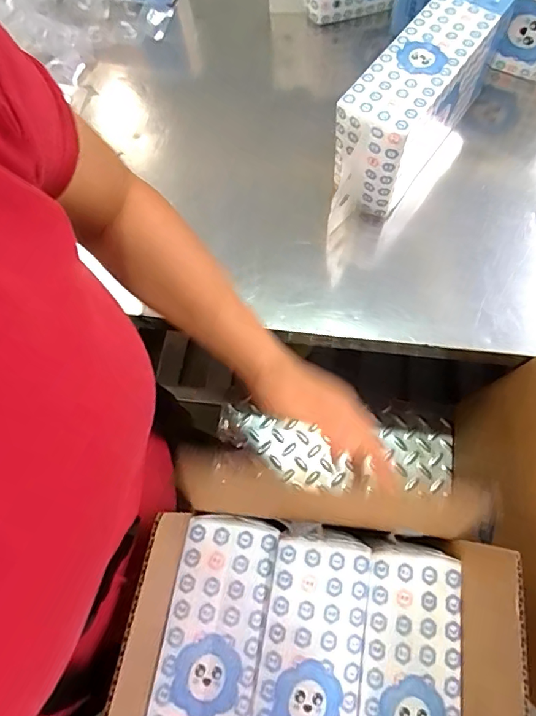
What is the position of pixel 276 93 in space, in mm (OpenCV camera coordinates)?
(16, -514, 874)

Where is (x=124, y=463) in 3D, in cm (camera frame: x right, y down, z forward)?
(-7.5, 5.3, 28.5)

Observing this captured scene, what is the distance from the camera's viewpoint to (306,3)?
70.4 centimetres

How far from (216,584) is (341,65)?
78.5 centimetres

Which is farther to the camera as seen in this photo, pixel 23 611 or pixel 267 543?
pixel 267 543

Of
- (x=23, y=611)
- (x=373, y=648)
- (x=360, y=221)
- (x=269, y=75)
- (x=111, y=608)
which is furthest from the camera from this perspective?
(x=269, y=75)

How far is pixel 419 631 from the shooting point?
0.46 metres

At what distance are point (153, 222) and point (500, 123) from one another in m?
0.70

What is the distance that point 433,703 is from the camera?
450 millimetres

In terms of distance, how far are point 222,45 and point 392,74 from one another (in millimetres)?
538

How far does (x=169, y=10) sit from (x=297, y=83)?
9.73 inches

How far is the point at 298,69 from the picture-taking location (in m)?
0.82

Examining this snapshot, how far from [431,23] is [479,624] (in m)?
0.64

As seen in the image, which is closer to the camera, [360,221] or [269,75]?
[360,221]

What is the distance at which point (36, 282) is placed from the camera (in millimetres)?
245

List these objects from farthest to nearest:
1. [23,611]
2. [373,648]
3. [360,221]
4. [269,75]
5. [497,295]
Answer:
[269,75] > [360,221] > [497,295] > [373,648] > [23,611]

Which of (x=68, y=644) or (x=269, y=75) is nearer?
(x=68, y=644)

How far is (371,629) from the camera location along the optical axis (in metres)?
0.47

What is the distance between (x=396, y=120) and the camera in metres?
0.47

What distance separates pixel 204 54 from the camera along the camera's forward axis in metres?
0.91

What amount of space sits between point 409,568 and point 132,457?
311 mm

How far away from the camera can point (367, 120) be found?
481mm

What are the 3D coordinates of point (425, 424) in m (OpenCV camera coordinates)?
(0.279, 0.111, 0.849)
